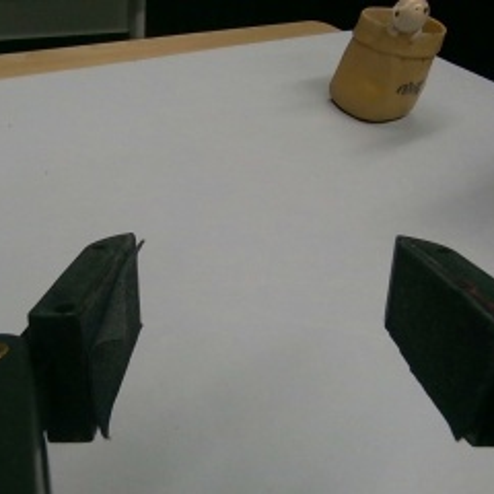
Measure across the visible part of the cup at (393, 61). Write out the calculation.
Physical span ≈ 7.4 cm
Opposite edges: (350, 42), (427, 76)
Apparent span = √((427 - 350)² + (76 - 42)²) = 84 px
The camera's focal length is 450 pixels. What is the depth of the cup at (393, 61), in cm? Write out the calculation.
Distance from the camera = focal length × physical span / apparent span = 450 × 7.4 / 84 = 39.6 cm
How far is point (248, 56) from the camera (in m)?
0.492
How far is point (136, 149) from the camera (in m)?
0.321
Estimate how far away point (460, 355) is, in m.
0.077
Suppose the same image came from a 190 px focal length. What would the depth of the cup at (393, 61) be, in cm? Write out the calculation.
Distance from the camera = focal length × physical span / apparent span = 190 × 7.4 / 84 = 16.7 cm
